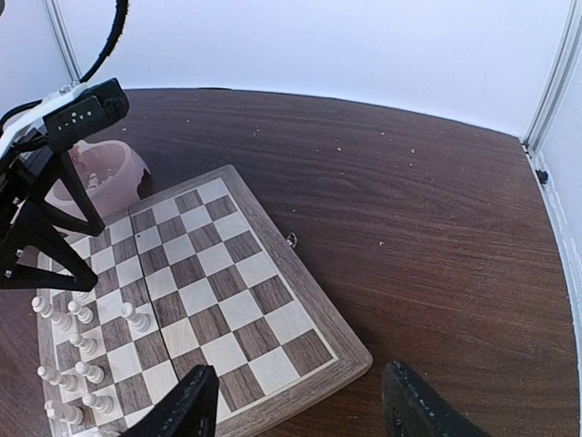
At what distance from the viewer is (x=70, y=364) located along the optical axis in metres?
0.21

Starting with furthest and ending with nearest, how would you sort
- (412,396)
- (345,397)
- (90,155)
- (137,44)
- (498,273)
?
(137,44), (90,155), (498,273), (345,397), (412,396)

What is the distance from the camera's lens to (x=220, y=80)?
62.4 centimetres

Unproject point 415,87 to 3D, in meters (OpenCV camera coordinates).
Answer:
(0.222, -0.237, 0.511)

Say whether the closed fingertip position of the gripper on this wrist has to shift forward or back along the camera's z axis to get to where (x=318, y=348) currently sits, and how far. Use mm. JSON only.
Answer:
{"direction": "forward", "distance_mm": 137}

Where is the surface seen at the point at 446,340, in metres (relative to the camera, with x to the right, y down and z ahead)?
(0.139, 0.115, 0.247)

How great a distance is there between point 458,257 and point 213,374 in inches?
11.85

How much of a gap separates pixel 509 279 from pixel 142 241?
0.41 metres

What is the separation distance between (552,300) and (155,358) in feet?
1.35

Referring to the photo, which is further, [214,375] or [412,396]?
[214,375]

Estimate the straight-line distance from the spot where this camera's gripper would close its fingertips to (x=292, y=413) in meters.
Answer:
0.14

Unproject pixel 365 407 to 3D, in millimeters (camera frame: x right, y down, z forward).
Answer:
(57, 156, 214)

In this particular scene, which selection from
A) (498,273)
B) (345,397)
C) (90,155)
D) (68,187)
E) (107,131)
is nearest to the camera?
(68,187)

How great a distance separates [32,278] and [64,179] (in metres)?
0.08

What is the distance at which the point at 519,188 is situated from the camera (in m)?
0.38

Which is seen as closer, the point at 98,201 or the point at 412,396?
the point at 412,396

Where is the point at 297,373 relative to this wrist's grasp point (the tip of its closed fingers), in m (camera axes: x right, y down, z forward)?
(0.000, 0.066, 0.123)

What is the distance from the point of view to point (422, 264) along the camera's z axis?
11.98 inches

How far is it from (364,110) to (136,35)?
22.09 inches

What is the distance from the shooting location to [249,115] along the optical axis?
519mm

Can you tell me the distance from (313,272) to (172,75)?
23.74 inches

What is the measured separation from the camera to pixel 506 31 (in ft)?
1.22

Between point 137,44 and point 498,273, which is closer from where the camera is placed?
point 498,273

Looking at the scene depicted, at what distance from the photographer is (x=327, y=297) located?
28.5 cm

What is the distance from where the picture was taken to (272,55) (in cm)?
55.1

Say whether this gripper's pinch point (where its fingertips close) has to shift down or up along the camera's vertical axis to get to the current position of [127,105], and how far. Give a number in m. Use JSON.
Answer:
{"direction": "up", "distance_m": 0.122}

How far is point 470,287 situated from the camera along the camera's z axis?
281 mm
